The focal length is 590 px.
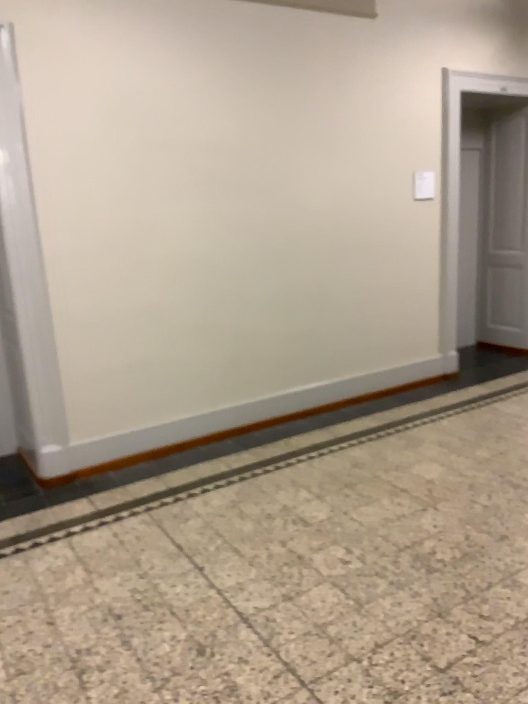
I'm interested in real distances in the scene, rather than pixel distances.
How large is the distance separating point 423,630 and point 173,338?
7.60ft

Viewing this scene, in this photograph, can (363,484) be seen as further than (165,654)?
Yes

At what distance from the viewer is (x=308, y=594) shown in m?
2.35

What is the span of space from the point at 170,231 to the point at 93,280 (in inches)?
22.7

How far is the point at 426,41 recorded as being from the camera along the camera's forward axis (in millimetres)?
4477

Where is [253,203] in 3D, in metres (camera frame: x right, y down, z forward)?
(-0.07, -0.95, 3.97)

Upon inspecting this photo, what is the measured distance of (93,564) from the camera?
8.66 ft

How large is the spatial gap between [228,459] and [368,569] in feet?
4.66

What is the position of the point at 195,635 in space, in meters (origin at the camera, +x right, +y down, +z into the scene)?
(-0.25, 1.06, 2.16)

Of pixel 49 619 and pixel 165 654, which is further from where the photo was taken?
pixel 49 619

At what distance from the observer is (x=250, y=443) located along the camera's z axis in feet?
13.0

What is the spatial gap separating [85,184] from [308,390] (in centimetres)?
214

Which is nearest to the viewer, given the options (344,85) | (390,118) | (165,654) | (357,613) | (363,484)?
(165,654)

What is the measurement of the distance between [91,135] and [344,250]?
1989mm

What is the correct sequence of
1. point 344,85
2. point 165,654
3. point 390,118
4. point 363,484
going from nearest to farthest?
point 165,654, point 363,484, point 344,85, point 390,118

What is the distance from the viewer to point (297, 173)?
162 inches

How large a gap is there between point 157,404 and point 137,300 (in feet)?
2.28

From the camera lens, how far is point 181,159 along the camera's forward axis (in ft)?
12.0

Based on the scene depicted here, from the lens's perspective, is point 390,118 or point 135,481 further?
point 390,118

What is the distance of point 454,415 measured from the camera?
167 inches

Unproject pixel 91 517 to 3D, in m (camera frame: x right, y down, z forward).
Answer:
(-0.89, 0.89, 3.05)

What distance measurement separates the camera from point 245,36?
374 cm

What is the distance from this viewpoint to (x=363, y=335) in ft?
15.4
